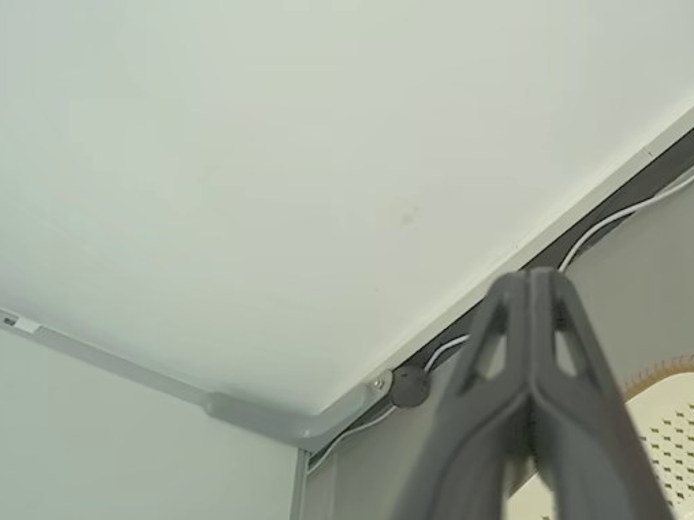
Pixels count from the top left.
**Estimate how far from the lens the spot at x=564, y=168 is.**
70.5 centimetres

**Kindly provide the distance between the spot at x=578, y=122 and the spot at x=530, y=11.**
13.2 centimetres

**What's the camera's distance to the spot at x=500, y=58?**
62.9 centimetres

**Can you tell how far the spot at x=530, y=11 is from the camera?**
59.6 centimetres

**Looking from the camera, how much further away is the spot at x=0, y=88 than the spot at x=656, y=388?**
25.6 centimetres

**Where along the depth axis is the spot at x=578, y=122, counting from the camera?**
66.7 centimetres

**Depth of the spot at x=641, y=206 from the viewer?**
70.1 centimetres

